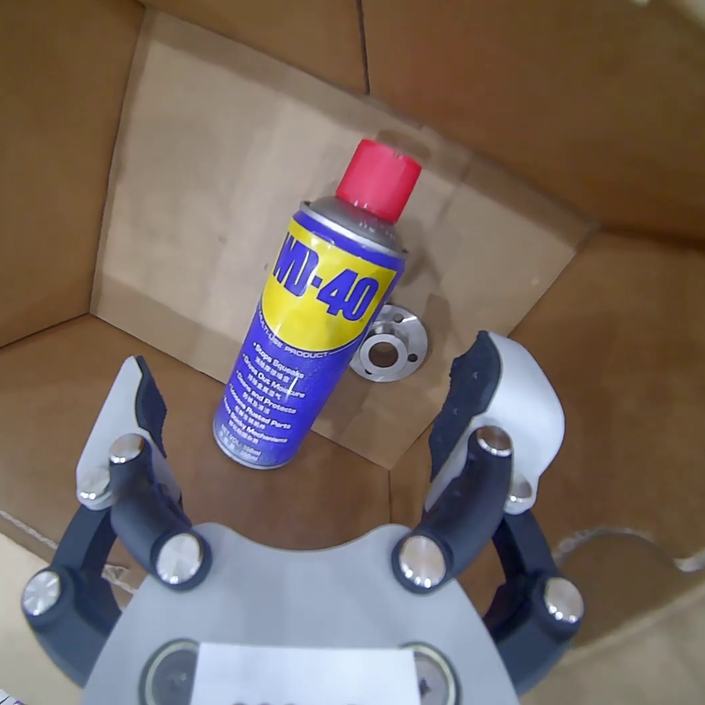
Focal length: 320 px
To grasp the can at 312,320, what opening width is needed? 5.9 cm
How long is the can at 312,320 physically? 19.5 cm
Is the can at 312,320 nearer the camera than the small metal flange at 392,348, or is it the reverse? the can
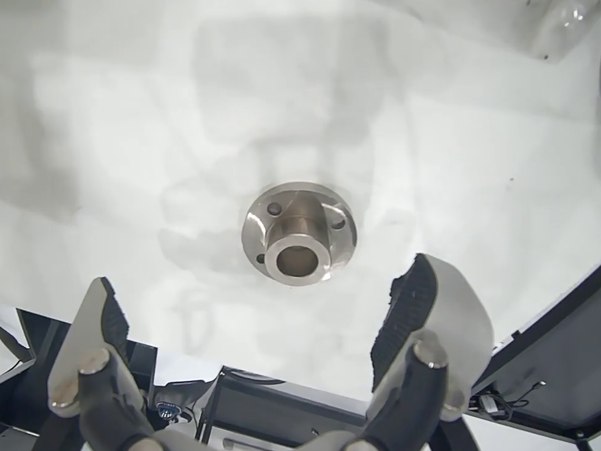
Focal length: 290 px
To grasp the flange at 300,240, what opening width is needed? 5.7 cm
